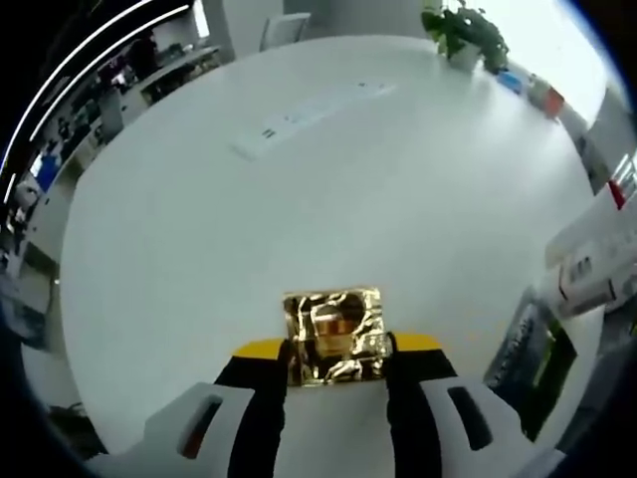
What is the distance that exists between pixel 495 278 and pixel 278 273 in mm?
180

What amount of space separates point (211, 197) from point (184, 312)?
11.2cm

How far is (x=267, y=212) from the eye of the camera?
0.572 feet

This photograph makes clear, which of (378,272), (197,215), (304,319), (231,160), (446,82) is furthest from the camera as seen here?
(446,82)

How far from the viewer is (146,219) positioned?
18.3cm

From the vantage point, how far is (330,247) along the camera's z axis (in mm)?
157

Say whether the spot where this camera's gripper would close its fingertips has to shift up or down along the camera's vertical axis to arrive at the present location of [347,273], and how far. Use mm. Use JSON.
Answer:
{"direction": "up", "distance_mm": 26}

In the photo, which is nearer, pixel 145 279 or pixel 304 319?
pixel 304 319

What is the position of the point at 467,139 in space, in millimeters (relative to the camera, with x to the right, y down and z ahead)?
(200, -136, 221)

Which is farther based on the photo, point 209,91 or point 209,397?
point 209,91

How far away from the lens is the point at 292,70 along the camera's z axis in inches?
14.11

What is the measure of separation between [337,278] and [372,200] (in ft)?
0.242

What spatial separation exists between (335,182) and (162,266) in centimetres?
18.1

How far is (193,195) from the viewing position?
19.1cm

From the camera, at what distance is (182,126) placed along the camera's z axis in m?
0.277

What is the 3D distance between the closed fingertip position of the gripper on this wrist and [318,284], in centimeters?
2.7

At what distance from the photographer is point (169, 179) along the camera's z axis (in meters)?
0.210

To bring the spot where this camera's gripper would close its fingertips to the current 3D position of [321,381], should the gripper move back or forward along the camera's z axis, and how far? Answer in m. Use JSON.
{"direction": "back", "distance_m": 0.027}

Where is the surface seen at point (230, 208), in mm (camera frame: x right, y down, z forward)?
(-85, -27, 179)

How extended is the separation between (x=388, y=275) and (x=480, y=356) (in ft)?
0.334

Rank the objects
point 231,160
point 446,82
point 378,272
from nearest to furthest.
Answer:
point 378,272
point 231,160
point 446,82

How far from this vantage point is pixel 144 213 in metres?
0.188

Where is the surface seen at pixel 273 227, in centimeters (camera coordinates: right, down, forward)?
(-4.0, -0.8, 16.7)

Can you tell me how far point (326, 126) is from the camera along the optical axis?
229 millimetres

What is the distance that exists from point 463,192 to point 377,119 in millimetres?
140

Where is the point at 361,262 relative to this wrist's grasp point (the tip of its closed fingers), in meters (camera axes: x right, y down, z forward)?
(0.030, -0.033, 0.026)

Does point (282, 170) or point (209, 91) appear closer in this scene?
point (282, 170)
